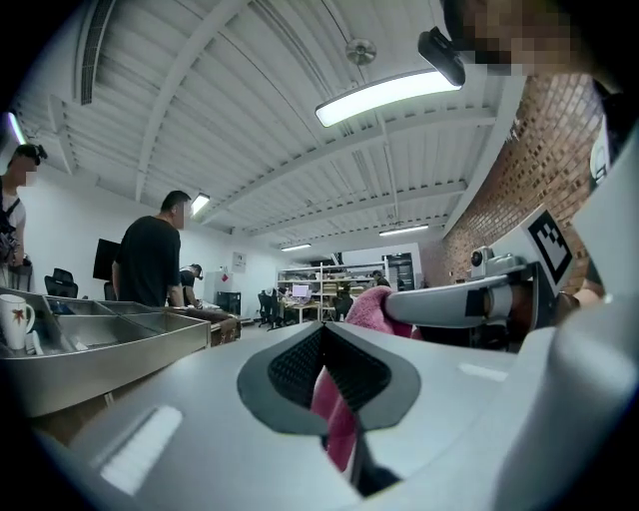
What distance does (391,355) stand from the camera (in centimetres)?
6.0

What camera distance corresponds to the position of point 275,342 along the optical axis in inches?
2.95

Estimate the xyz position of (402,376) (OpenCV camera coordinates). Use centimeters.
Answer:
(3.3, 5.1, 4.5)

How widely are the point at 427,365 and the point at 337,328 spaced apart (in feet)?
0.199

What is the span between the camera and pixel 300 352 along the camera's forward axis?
3.12 inches

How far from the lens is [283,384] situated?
2.43 inches

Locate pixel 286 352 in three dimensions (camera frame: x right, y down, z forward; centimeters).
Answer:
(-1.8, 5.5, 6.9)

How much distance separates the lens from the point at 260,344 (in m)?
0.072

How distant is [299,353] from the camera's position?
0.078 m

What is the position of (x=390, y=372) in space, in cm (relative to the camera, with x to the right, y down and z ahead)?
(2.9, 5.3, 5.0)

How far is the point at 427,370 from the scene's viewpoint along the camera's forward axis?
44 mm

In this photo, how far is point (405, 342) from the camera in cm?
6.9

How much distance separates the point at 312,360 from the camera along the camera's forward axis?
0.090 metres
